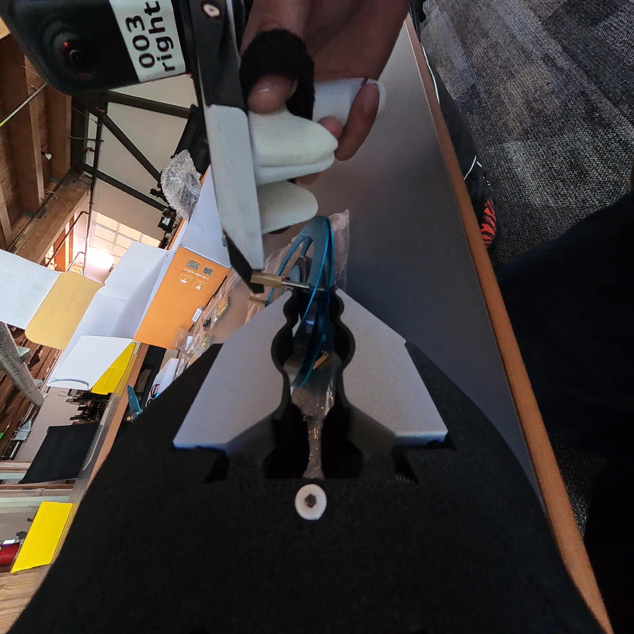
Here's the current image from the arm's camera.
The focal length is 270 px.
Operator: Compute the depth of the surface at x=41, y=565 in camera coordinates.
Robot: About 99.6 cm from the camera.
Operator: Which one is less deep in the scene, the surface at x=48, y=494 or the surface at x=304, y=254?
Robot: The surface at x=304, y=254, I think.
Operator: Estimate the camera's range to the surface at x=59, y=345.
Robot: The depth is 108.0 cm.
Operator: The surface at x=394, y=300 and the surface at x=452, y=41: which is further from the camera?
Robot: The farther one is the surface at x=452, y=41.
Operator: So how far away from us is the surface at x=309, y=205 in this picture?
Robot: Maybe 17.1 cm.
